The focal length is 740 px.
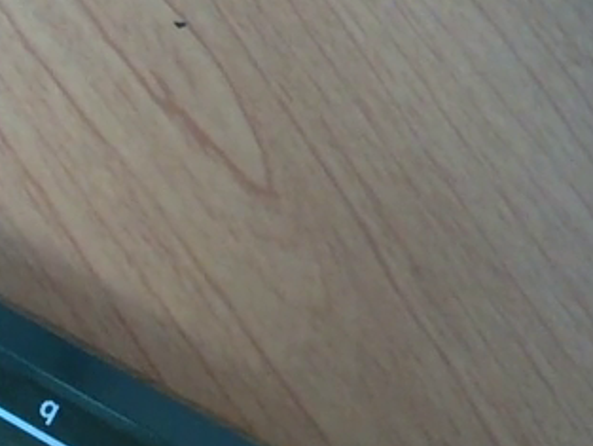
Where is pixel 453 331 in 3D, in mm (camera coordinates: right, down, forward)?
(27, 19, 135)

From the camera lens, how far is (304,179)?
0.455ft

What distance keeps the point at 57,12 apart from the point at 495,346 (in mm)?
102

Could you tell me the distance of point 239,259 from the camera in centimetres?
13.5

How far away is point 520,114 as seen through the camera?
5.68 inches

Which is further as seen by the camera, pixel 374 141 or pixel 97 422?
pixel 374 141

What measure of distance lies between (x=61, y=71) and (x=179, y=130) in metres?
0.03

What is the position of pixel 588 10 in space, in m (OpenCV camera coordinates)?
(0.052, -0.038, 0.149)

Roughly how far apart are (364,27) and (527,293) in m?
0.06

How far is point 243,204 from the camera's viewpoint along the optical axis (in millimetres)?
137

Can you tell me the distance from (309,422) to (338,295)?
0.076 feet

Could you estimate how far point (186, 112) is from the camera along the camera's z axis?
0.14 metres

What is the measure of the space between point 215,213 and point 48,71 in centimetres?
4.2

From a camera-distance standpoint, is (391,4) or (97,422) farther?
(391,4)

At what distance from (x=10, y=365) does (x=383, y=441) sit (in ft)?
0.21

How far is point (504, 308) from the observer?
0.14 metres

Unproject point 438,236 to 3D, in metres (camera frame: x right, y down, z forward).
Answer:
(0.025, 0.003, 0.139)

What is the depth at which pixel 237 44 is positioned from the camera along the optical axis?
0.14 m

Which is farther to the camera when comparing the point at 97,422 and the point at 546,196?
the point at 546,196

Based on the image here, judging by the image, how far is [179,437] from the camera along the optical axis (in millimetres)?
112

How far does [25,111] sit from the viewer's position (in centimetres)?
13.7
